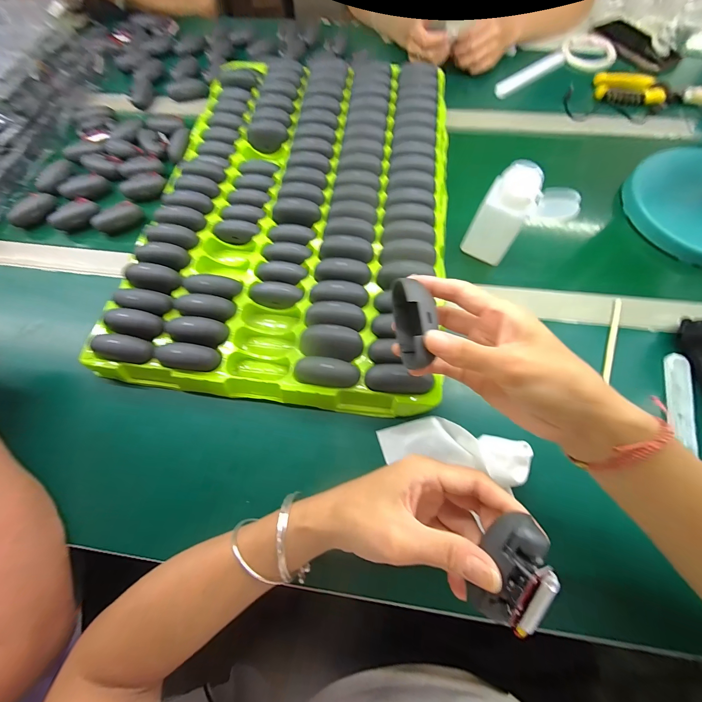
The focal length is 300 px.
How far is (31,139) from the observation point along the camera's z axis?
0.468 m

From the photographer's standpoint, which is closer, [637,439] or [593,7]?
[637,439]

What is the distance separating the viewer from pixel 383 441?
310mm

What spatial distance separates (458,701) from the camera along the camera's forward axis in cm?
31.6

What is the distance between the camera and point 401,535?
0.603 ft

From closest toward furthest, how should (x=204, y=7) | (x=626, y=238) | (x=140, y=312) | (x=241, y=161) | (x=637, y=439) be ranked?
(x=637, y=439) < (x=140, y=312) < (x=241, y=161) < (x=626, y=238) < (x=204, y=7)

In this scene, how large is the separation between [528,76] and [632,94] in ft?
0.537

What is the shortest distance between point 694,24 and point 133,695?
1.283 meters

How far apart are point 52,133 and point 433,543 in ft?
2.570

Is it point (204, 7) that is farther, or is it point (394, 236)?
point (204, 7)

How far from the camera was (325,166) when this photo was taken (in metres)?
0.425

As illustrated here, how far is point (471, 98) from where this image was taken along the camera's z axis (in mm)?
537

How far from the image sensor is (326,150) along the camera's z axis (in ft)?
1.430

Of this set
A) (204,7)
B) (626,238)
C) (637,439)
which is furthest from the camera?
(204,7)

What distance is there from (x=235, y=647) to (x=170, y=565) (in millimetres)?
646

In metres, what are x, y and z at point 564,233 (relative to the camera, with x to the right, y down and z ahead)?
(0.296, -0.162, 0.414)

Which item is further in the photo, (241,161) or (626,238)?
(626,238)

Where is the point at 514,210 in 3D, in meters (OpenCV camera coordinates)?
(0.178, -0.153, 0.324)

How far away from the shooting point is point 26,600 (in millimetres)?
238

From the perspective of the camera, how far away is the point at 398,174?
1.388 feet

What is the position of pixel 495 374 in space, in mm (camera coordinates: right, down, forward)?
(92, 15, 190)

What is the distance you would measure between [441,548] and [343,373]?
16.6 cm

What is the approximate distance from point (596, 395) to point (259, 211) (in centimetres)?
41.7
